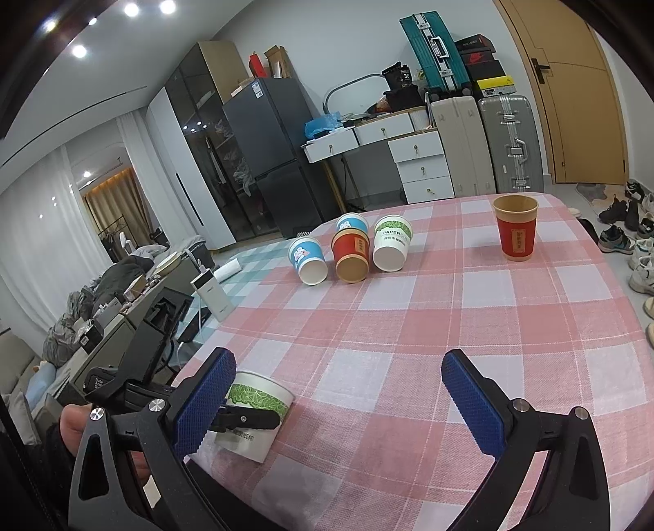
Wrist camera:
- Which has the larger depth value, the spot at x=423, y=449 or the spot at x=140, y=227? Answer in a sentence.
- The spot at x=140, y=227 is farther.
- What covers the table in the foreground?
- The table is covered with a pink and white checked tablecloth.
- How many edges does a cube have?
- A cube has 12 edges.
- How much distance lies between the red cup seen at x=517, y=229 and the spot at x=423, y=449, point to point? Answer in a sentence.
- I'd say 30.2 cm.
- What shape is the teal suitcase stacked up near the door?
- It is a rectangular box shape with rounded corners.
- Would you say the spot at x=375, y=180 lies more than 400 cm from where the camera is? Answer yes or no.
- No
- Not the pixel distance, the real one: how far is the spot at x=202, y=315 from the spot at x=390, y=330? Answer in a sentence.
- I'd say 70.8 cm.
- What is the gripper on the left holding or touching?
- It is holding a white and green paper cup.
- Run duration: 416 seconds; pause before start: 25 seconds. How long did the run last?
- The run lasted 416 seconds.
